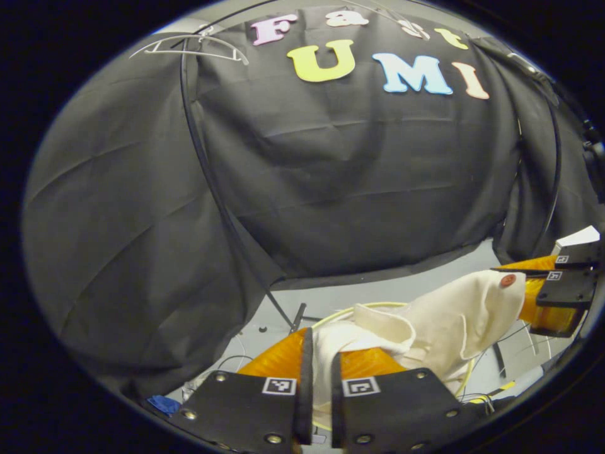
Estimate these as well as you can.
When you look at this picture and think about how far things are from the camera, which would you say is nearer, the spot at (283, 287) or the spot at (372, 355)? spot at (372, 355)
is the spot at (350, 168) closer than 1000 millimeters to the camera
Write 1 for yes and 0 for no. 1
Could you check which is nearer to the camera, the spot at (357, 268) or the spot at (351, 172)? spot at (351, 172)
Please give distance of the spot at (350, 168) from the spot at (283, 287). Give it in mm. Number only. 828
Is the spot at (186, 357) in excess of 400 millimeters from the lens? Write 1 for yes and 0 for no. 1
